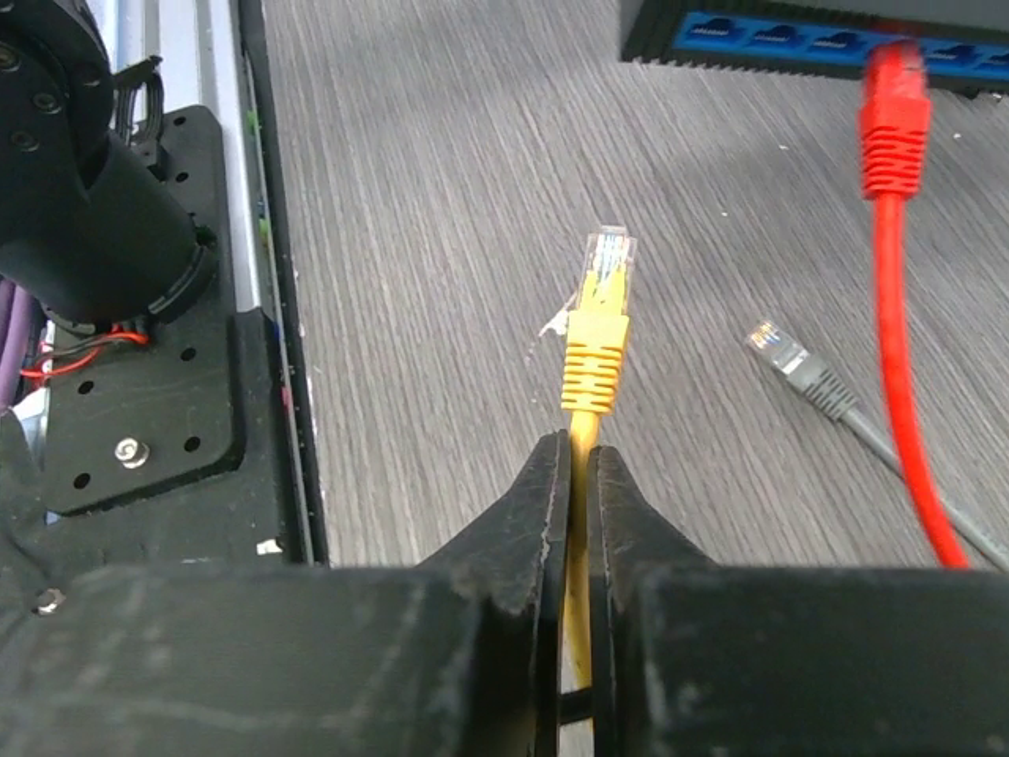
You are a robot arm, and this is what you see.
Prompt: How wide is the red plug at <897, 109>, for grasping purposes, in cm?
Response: 1.4 cm.

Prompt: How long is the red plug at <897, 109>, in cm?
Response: 3.3 cm.

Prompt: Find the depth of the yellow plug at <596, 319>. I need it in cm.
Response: 14.6 cm.

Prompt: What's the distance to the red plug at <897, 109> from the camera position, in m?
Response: 0.147 m.

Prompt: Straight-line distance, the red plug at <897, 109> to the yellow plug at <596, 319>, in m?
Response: 0.080 m.

